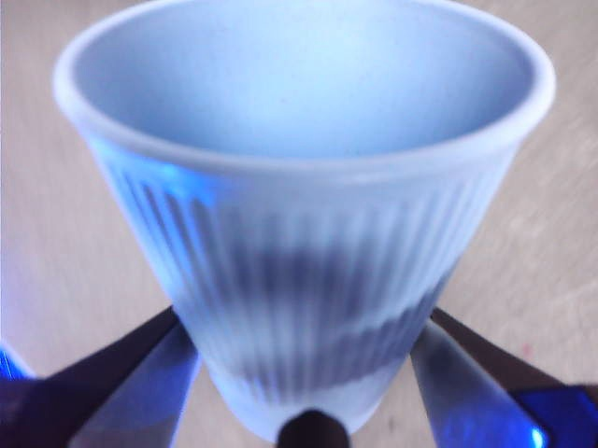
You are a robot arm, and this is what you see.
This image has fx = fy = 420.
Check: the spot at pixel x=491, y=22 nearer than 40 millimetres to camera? No
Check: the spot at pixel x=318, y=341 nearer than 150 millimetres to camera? Yes
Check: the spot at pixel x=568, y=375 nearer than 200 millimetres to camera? No
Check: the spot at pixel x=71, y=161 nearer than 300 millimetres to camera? Yes
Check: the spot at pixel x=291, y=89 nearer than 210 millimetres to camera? Yes
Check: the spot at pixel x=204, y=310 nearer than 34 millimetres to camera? No
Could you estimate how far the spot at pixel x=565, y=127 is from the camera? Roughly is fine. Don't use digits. Three hundred seventy-six millimetres
